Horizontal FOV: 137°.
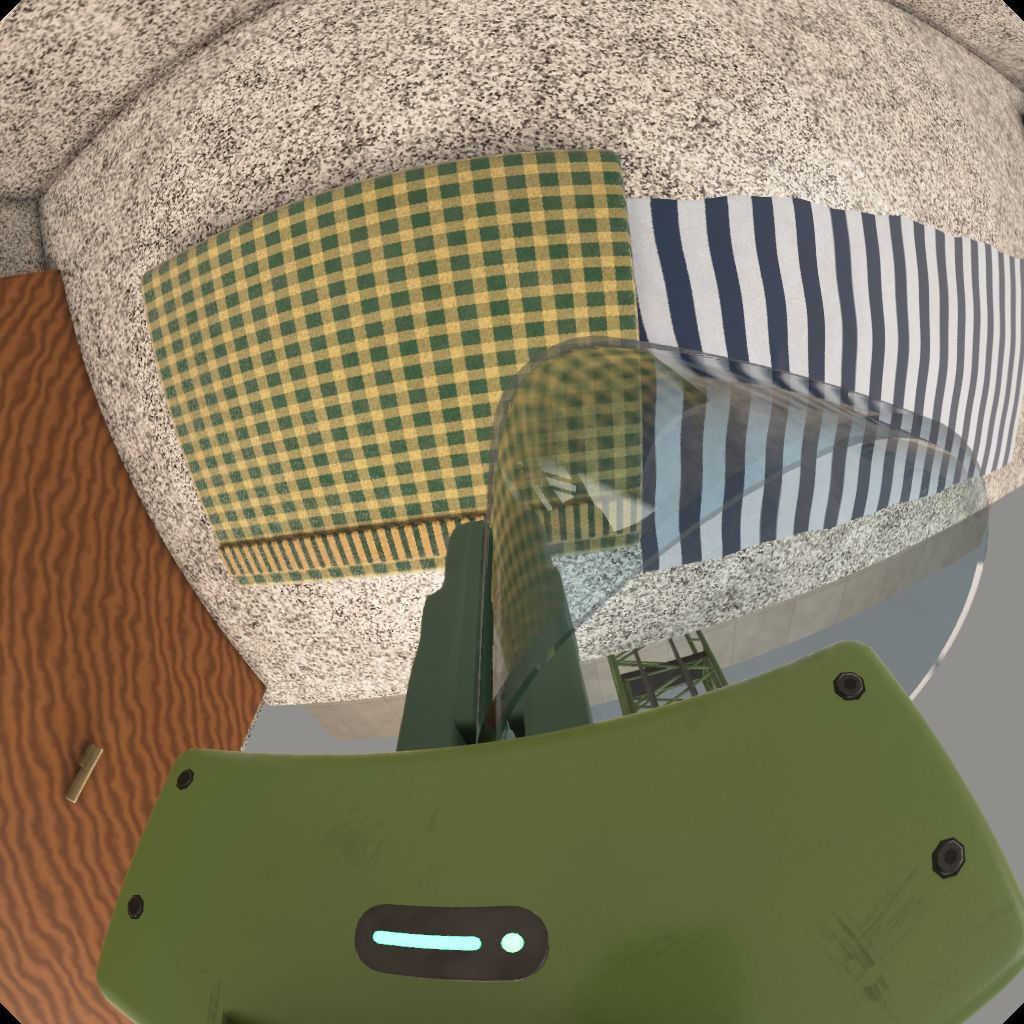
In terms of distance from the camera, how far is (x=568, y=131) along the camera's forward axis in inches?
17.29

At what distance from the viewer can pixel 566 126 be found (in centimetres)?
43.5

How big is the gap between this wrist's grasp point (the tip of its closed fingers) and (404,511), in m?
0.481

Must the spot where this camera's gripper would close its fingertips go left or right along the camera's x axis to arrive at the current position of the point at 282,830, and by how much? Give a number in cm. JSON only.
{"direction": "left", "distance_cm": 2.5}

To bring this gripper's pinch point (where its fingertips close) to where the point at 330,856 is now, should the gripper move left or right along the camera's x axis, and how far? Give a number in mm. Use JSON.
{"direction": "left", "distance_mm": 17}

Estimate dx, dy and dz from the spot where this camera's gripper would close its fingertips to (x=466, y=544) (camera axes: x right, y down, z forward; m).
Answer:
(-0.009, 0.006, -0.033)

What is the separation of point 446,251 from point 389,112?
290 millimetres

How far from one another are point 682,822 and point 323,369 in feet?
1.908

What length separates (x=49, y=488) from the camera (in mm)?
441

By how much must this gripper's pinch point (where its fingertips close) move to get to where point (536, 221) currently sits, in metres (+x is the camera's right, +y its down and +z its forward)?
(0.033, -0.348, 0.282)

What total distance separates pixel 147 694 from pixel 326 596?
452 millimetres

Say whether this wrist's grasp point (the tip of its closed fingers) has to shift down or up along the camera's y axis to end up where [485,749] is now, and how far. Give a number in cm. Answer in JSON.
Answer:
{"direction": "down", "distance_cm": 2.6}

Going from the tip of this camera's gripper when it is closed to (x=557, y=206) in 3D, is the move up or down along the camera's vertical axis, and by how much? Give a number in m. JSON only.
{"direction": "up", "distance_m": 0.367}

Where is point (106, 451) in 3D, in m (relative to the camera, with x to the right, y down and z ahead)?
(-0.836, -0.125, 0.593)

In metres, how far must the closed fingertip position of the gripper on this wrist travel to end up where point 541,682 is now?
0.084

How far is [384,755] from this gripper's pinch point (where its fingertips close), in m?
0.104

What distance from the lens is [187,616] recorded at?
29.48 inches

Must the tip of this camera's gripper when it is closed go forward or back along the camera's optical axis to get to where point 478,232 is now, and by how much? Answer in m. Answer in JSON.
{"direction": "forward", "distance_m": 0.287}

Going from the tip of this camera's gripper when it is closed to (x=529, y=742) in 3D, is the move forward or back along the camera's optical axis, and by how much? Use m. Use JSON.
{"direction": "back", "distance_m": 0.101}

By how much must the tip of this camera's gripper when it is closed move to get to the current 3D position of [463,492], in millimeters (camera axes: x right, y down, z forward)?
(-64, -29, 446)
